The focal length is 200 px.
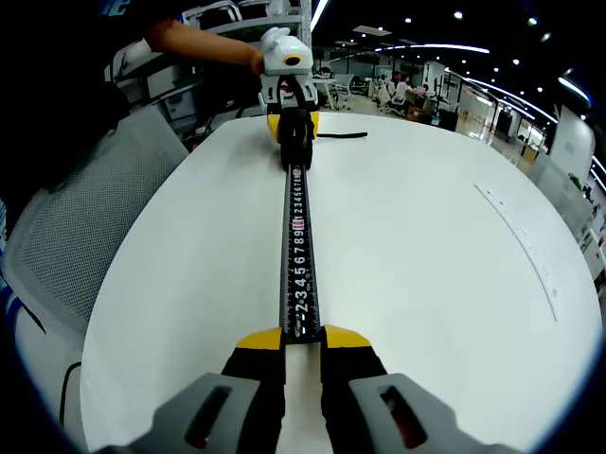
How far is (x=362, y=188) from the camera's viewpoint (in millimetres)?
244

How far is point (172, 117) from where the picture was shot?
1078 mm

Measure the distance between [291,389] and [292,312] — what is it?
0.053 metres

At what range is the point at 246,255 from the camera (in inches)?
6.78

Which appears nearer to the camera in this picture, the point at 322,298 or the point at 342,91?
the point at 322,298

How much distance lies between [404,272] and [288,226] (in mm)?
111

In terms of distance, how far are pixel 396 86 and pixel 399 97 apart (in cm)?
30.3

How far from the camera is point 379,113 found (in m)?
3.619

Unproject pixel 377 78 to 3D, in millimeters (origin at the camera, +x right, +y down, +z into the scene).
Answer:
(2027, -4503, 4248)

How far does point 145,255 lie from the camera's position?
0.169 metres

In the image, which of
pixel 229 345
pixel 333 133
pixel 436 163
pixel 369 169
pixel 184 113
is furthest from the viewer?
pixel 184 113

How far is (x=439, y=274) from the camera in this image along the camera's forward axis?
0.504 ft

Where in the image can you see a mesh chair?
(77,237)

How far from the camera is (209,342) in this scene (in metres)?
0.116

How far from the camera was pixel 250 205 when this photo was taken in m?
0.222

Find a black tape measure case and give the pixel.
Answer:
(294, 126)

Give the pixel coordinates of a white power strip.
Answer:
[525, 246]

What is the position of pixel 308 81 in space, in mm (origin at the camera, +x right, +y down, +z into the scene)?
(1, -254, 264)

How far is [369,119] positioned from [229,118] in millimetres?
786

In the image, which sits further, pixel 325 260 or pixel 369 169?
pixel 369 169
